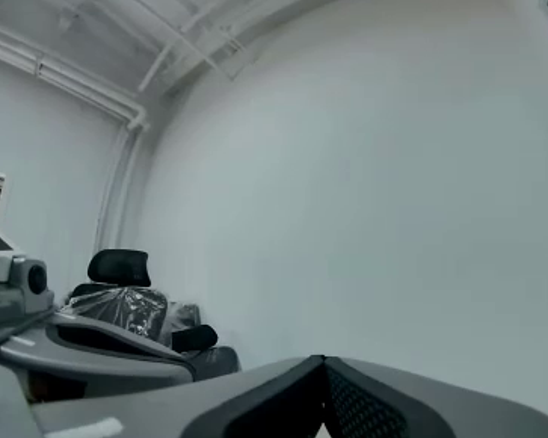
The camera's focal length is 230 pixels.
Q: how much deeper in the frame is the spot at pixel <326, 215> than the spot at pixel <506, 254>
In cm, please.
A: That's about 50.1 centimetres.
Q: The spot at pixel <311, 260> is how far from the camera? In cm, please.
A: Around 101.0 centimetres.
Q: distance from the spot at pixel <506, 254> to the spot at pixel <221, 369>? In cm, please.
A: Around 137.1 centimetres, point to point.
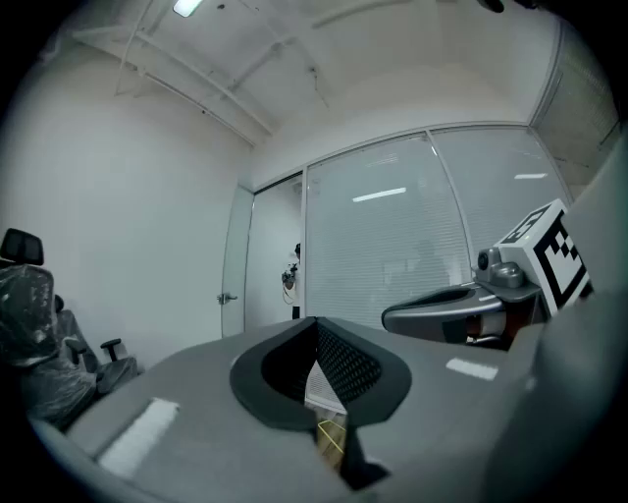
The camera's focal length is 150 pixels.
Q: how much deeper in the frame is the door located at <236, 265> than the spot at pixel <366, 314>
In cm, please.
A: That's about 74.6 centimetres.
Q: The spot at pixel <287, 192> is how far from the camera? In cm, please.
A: Around 151.5 centimetres.
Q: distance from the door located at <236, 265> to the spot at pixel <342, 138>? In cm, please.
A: Around 181.4 centimetres, point to point.
